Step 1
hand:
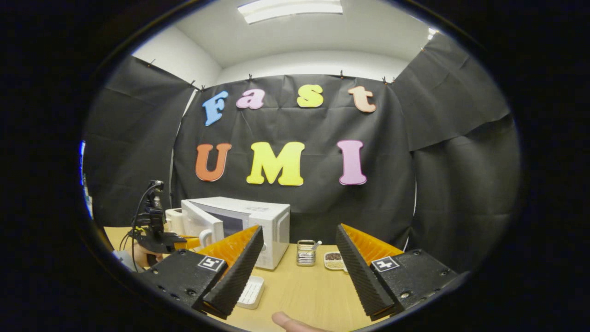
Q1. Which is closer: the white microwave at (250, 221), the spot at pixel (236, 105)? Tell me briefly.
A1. It looks like the white microwave at (250, 221) is nearer.

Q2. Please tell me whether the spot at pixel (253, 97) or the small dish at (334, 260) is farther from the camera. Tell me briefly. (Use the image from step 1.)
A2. The spot at pixel (253, 97) is farther.

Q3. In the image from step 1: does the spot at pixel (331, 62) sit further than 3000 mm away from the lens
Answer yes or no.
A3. no

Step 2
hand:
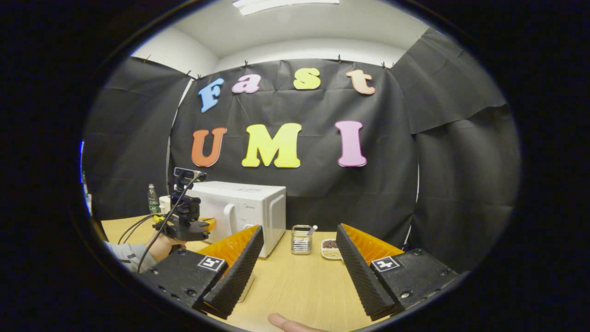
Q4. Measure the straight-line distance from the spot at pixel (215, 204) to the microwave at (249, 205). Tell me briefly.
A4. That's roughly 131 mm.

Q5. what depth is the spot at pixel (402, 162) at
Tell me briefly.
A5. Its depth is about 722 mm.

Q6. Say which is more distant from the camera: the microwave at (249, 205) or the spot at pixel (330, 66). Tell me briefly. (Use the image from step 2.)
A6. That's the spot at pixel (330, 66).

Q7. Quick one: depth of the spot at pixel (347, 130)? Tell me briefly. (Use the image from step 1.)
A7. Approximately 882 mm.

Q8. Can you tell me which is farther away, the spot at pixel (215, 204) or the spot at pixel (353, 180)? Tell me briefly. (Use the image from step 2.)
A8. The spot at pixel (353, 180) is the more distant one.

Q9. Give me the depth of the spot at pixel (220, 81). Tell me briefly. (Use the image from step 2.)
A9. Maybe 937 mm.

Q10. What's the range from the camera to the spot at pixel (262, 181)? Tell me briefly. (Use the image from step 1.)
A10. The depth is 888 mm.

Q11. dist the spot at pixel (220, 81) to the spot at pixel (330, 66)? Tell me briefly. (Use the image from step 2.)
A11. The distance is about 940 mm.

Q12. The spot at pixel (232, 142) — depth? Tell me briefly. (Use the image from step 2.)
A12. About 888 mm.

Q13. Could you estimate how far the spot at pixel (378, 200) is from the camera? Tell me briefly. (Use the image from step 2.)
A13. Maybe 733 mm.

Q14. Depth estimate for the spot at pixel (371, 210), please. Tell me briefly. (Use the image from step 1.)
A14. Roughly 768 mm.

